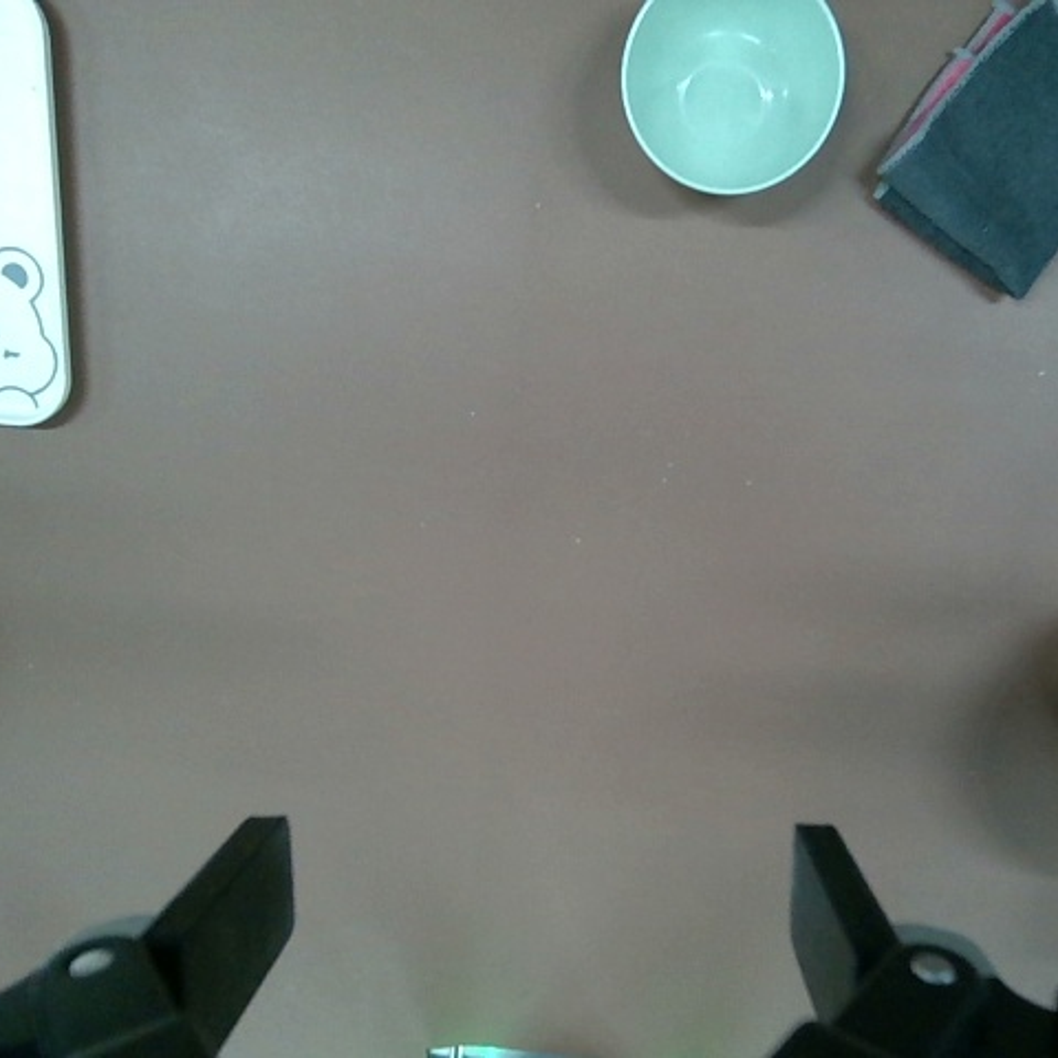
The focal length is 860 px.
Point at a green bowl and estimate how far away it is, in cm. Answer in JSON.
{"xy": [728, 82], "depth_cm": 48.9}
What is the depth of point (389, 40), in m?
0.501
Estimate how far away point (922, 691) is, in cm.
57.5
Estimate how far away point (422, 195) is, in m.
0.518
